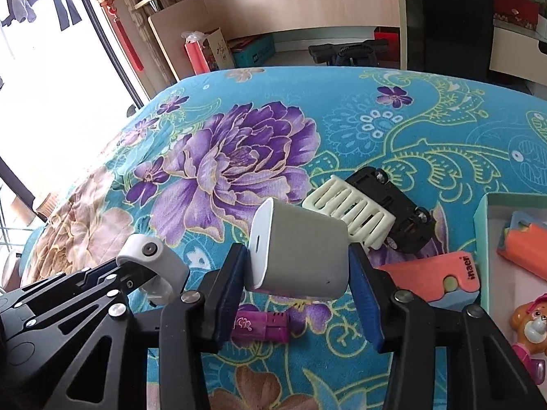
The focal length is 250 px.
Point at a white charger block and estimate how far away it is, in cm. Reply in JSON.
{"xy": [298, 247], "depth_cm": 10.7}
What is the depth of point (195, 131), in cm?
31.8
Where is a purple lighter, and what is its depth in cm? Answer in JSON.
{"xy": [250, 325], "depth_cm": 13.9}
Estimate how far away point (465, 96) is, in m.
0.241
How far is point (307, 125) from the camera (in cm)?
27.1
